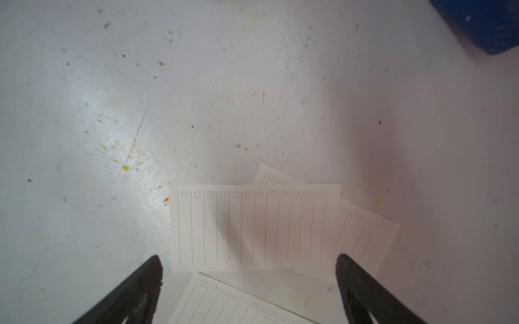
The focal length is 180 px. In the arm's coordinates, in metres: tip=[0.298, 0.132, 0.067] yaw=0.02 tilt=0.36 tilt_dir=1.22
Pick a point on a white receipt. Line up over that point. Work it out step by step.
White receipt: pixel (240, 226)
Spot straight below the gripper: (242, 216)
Error right in the picture ≈ -0.002 m
Error up in the picture ≈ -0.008 m
Picture right, in the arm's axes = (cos(yaw), sin(yaw)) = (cos(0.02), sin(0.02)) = (1.000, 0.020)
Picture up, in the arm's axes = (-sin(yaw), cos(yaw)) = (-0.020, 1.000)
Move = error right × picture right + error up × picture up = -0.002 × (1.000, 0.020) + (-0.008) × (-0.020, 1.000) = (-0.002, -0.008) m
Target = tip + move = (0.298, 0.132) + (-0.002, -0.008) = (0.296, 0.124) m
Distance to move = √((-0.002)² + (-0.008)²) = 0.008 m
Lined up before the move (within 0.02 m)? 0.008 < 0.02, so yes
